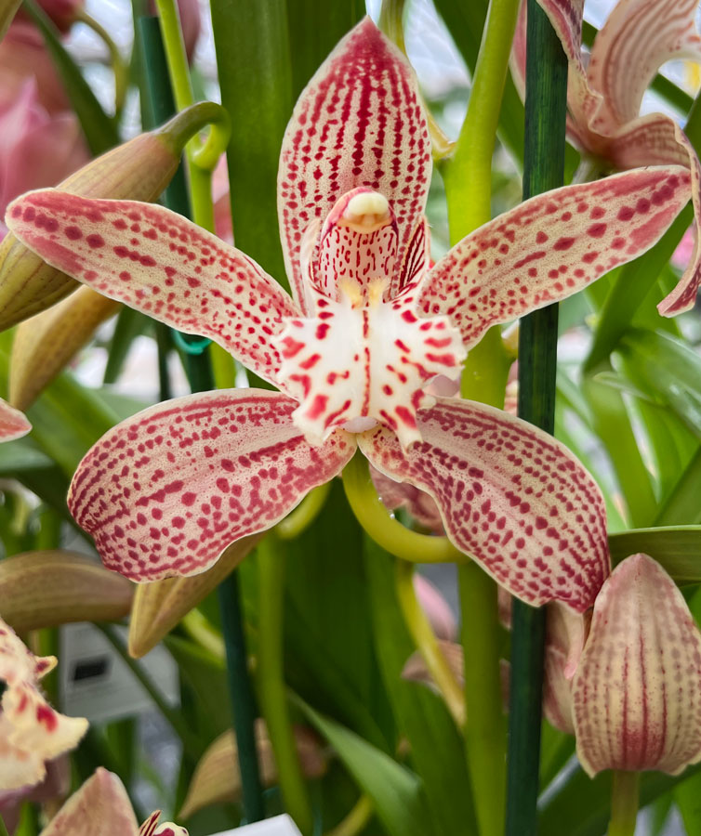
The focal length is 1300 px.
Please check if the red speckled petal seen at 353,140's width goes beyond 1 cm. True or false?
true
Please check if the orchid petal seen at 158,270's width goes beyond 3 cm. True or false?
false
Please check if the lower petal seen at 196,478's width goes beyond 1 cm. True or false?
true
Please check if the flower center seen at 363,333's width goes beyond 5 cm. True or false?
false
